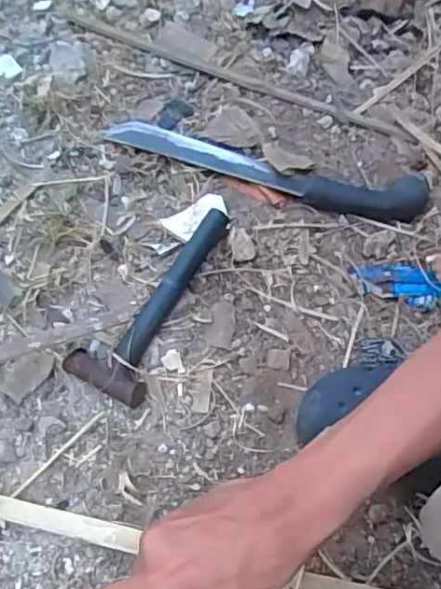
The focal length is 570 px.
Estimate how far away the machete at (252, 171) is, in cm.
69.3
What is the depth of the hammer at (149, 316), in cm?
59.0
